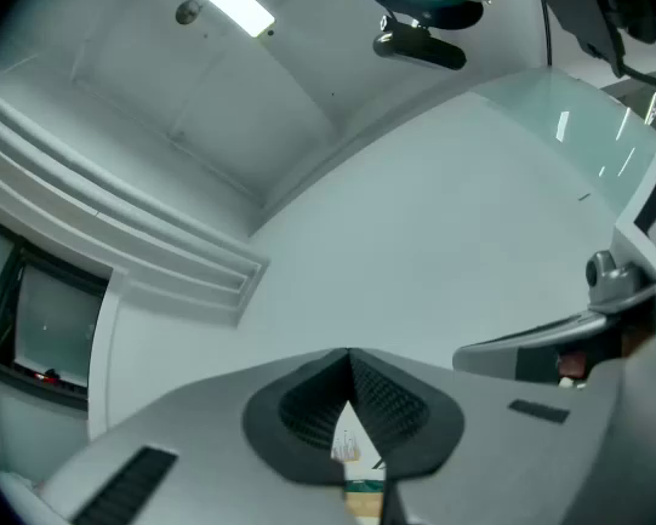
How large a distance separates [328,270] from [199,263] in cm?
100.4

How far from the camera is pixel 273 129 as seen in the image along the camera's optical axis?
1.489 m

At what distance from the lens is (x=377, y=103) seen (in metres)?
1.387

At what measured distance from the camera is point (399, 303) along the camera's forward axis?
0.682m

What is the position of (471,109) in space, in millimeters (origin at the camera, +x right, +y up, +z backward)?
(814, 905, -686)

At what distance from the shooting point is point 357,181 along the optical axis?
3.505ft

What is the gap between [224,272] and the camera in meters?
1.398

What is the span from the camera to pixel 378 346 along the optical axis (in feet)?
2.208

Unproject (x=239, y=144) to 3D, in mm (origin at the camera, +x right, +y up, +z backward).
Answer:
(-889, 1148, -1540)

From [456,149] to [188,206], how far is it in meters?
1.907

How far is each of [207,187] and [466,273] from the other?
2.062 metres

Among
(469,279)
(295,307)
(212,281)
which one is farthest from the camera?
(212,281)

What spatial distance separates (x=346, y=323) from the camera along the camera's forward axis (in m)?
0.806

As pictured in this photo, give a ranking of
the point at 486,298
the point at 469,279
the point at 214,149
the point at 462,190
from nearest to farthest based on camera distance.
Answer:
the point at 486,298
the point at 469,279
the point at 462,190
the point at 214,149

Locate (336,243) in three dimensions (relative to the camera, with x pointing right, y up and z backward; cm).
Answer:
(4.6, 10.7, -100.1)

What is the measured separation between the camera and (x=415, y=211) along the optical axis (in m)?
0.761

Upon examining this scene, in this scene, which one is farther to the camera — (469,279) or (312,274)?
(312,274)

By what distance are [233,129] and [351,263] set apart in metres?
1.685

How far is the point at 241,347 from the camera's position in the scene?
1225mm

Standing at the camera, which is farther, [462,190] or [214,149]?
[214,149]

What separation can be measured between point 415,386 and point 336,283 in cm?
85.5

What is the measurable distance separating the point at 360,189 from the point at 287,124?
3.741 ft

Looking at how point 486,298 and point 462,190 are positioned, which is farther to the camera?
point 462,190
